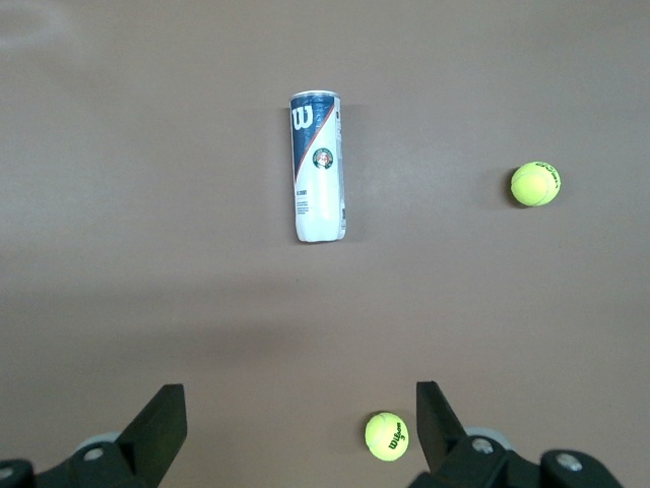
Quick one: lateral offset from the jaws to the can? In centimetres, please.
0.3 right

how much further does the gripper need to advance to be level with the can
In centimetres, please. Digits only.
40.3

